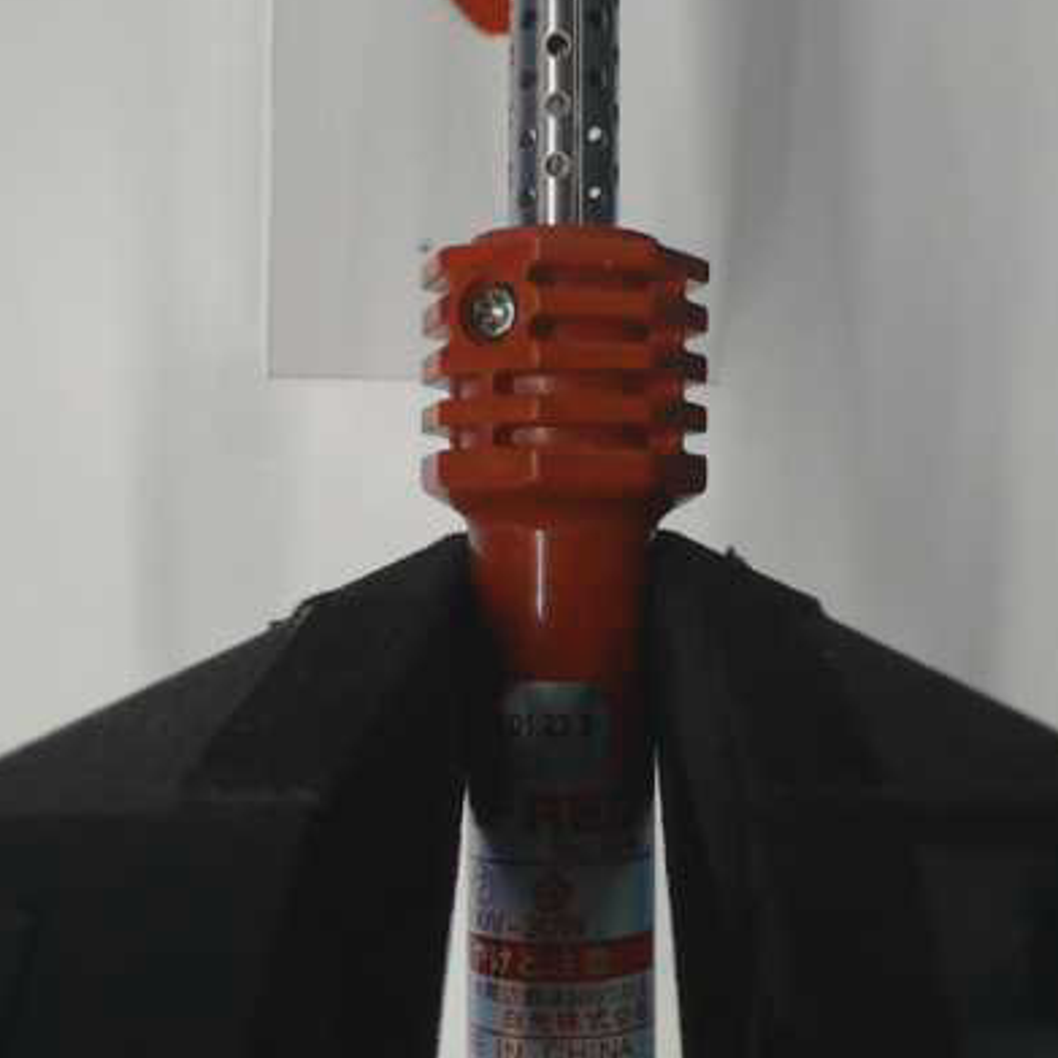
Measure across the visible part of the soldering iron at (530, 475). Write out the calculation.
Actual size ~ 2.4 cm
Edge pixels: (425, 474), (703, 478)
Size in the image = sqrt((703 - 425)**2 + (478 - 474)**2) = 278 px
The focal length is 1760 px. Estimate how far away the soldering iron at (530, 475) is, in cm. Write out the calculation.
Depth = focal length * actual size / size in the image = 1760 * 2.4 / 278 = 15.2 cm
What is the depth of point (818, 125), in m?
0.23
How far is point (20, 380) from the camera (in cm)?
21.5
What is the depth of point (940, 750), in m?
0.09
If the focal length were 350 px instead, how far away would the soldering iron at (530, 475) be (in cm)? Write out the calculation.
Depth = focal length * actual size / size in the image = 350 * 2.4 / 278 = 3.0 cm
